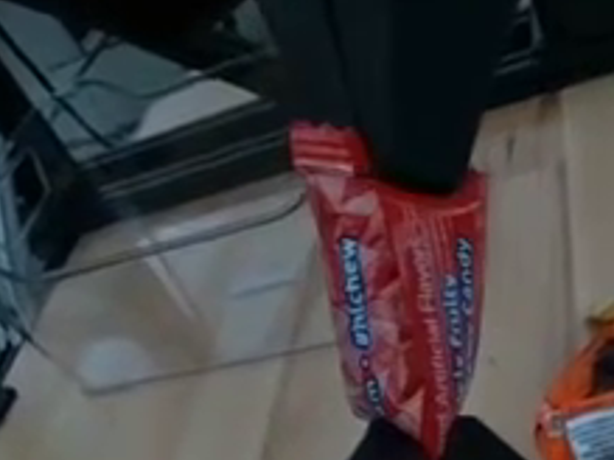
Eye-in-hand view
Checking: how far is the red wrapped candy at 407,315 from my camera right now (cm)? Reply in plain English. Maybe 10.1 centimeters.
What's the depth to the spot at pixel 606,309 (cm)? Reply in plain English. Estimated at 35.1 centimeters.
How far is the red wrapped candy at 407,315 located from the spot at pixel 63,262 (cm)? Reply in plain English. Straight line: 53.2 centimeters.
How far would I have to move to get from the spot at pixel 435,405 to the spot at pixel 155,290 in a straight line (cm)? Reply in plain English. Roughly 45.1 centimeters in a straight line.
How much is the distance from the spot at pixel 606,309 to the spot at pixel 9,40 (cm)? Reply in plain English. They're about 42.4 centimeters apart.
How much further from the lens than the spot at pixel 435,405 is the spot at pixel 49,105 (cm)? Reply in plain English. 50.6 centimeters.
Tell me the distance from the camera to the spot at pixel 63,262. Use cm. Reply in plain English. About 60.4 centimeters.
